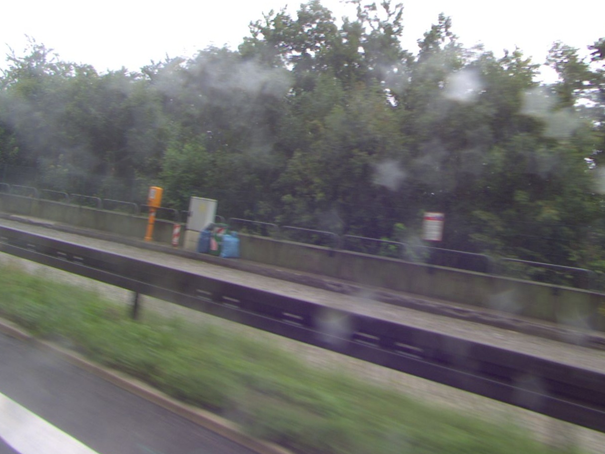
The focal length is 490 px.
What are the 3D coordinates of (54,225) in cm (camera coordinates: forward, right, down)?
(1921, -887, -3)

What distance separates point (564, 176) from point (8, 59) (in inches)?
1765

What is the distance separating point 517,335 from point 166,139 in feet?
73.7

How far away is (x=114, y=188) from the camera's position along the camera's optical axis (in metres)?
26.9

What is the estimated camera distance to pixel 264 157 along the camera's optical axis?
20.8 m

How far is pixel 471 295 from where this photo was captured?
10.5m

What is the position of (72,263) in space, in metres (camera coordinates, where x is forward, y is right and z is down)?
(5.60, -2.40, 0.37)

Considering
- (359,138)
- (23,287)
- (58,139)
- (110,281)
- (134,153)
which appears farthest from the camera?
(58,139)

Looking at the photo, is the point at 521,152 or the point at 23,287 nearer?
the point at 23,287

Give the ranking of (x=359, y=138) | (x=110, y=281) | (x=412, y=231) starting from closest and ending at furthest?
(x=110, y=281) → (x=412, y=231) → (x=359, y=138)

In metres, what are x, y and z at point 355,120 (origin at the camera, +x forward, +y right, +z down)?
(17.31, 1.89, -3.59)

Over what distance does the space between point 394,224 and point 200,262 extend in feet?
23.2

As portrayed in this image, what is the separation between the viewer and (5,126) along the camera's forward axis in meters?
32.4

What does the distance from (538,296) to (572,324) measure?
0.83 m

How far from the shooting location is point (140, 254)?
14.9m

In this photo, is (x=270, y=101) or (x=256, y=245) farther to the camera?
(x=270, y=101)

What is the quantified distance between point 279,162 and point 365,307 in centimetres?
1167

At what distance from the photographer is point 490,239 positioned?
1447cm

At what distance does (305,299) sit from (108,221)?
442 inches

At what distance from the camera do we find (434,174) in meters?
18.6

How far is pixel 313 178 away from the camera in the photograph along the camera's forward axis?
18.9 metres

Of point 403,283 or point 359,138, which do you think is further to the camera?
point 359,138

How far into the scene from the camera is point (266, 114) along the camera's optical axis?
2152 centimetres
